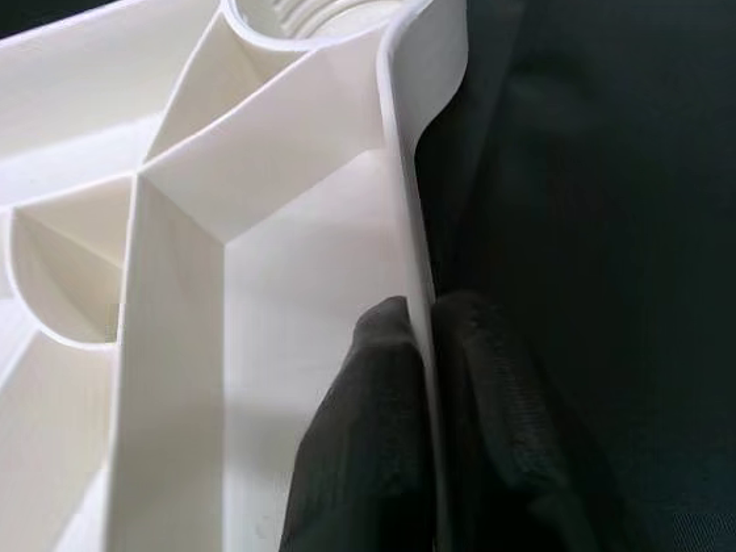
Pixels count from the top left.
> Determine whether the spot at (731, 421) is positioned at a distance of less than 0.05 m from the camera. (Y/N)
N
> How far is the spot at (573, 100) from me, looking through this camera? Round it. Reply in plain English.
The depth of the spot at (573, 100) is 0.14 m.
> Estimate how far from the lens the spot at (603, 117) is. Round it. Reply in plain English.
Seen from the camera, the spot at (603, 117) lies at a depth of 0.13 m.
> Range to the spot at (207, 301)? Round it. Reply in plain English.
The spot at (207, 301) lies at roughly 0.14 m from the camera.
> How far is it from the spot at (37, 238) over to the spot at (731, 421)? Round it. Reply in plain English.
The spot at (37, 238) and the spot at (731, 421) sit about 0.17 m from each other.
